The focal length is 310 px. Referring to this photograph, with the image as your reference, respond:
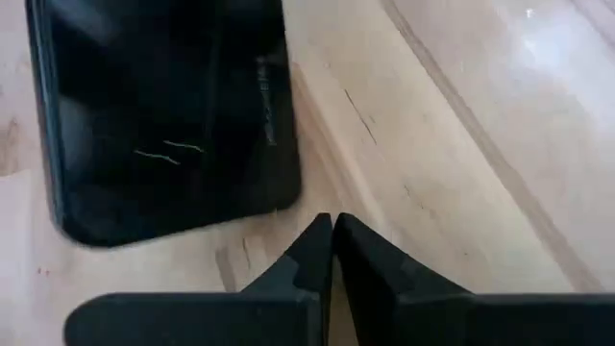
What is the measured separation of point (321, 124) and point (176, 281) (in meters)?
0.084

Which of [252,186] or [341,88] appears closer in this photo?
[252,186]

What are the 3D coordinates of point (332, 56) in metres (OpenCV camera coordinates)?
(0.011, -0.057, 0.147)

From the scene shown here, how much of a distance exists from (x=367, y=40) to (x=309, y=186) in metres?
0.079

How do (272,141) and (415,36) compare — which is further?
(415,36)

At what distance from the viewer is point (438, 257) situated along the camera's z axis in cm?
10.8

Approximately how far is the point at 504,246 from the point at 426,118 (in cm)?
5.7

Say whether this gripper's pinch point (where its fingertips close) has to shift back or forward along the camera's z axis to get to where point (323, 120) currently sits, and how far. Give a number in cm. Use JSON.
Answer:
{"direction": "forward", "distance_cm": 2.5}

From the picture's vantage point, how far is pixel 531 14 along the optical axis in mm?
144

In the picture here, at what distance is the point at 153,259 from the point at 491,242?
0.409 feet

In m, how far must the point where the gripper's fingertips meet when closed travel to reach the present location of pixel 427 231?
0.032

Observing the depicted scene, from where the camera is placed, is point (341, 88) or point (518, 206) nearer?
point (518, 206)

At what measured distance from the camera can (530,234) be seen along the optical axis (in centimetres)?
10.8

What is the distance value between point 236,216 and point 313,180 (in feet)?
0.107

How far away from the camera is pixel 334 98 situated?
0.452 ft

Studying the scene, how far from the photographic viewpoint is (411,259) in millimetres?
72

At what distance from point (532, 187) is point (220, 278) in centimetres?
12.0

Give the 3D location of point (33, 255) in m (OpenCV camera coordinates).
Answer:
(-0.112, 0.032, 0.125)

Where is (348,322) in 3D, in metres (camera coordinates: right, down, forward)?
(0.012, 0.047, 0.099)

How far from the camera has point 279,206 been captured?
117mm

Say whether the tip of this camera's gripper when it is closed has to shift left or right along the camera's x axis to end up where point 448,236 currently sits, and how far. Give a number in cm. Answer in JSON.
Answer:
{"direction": "right", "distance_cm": 3.9}

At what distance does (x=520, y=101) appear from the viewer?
12.8 cm

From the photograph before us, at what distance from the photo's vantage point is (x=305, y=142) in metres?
0.131

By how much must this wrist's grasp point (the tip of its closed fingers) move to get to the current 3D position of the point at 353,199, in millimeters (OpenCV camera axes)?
(6, -10, 10)

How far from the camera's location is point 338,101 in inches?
5.40
